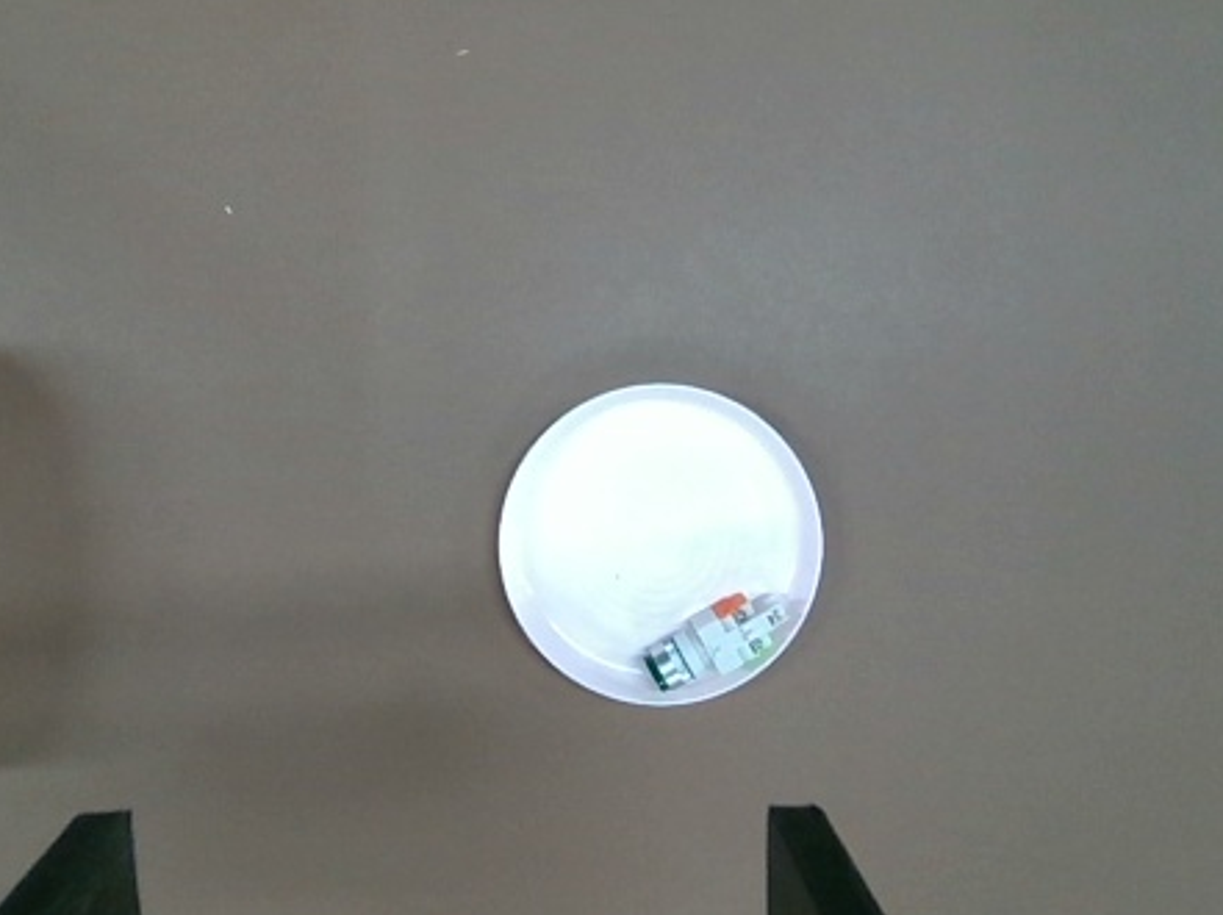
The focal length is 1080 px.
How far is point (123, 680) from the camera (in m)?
0.647
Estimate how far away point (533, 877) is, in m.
0.639
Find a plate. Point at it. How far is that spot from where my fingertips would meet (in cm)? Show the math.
Where the fingertips would meet: pixel (451, 830), depth ~ 16.4 cm
Plate: pixel (661, 503), depth ~ 62.7 cm
Forward = object depth - fingertip depth = 62.7 - 16.4 = 46.3 cm
Right of the fingertips ~ 9.2 cm
Down from the fingertips ~ -2.3 cm
Total distance = sqrt(forward**2 + right**2 + down**2) = sqrt(46.3**2 + 9.2**2 + (-2.3)**2) = 47.3 cm
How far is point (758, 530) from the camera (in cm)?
62.4
